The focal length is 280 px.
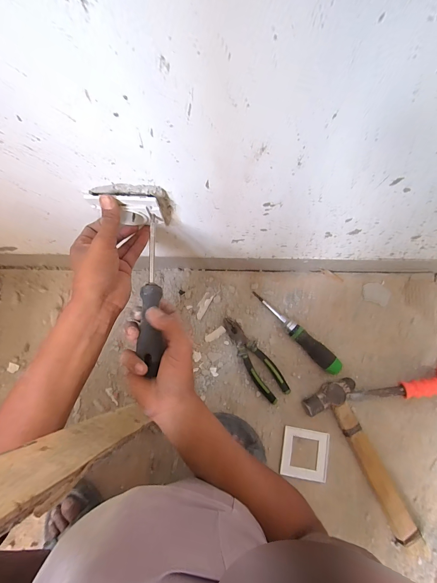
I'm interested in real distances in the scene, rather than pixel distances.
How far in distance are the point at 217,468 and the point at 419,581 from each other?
505 mm

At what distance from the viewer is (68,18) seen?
0.16m

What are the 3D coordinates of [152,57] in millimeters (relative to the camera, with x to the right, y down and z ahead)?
(-41, -146, 177)

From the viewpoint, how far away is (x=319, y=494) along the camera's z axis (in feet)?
1.74

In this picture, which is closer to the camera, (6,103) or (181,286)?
(6,103)

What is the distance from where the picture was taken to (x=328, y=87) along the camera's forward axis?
19.4cm

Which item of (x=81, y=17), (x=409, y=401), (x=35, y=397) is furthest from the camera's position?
(x=409, y=401)

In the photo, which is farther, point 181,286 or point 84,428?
point 181,286

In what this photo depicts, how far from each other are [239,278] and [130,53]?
0.47 m

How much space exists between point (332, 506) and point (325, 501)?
0.01 meters

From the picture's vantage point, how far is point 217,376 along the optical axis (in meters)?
0.58

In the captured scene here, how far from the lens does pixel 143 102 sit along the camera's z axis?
0.21m

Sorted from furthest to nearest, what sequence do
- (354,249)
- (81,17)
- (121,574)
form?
1. (354,249)
2. (81,17)
3. (121,574)

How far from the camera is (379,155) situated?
259 mm

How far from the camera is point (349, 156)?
261mm

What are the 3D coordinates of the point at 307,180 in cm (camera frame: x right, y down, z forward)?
(9.5, -11.7, 30.0)

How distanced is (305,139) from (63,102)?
0.19 meters

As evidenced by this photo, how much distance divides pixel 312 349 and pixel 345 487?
257 millimetres

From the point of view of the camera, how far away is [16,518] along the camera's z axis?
0.571 ft

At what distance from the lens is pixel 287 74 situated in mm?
186

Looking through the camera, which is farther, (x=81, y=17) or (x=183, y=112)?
(x=183, y=112)

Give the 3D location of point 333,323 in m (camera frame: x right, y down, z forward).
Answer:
(0.242, 0.067, 0.597)

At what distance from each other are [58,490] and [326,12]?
354 millimetres
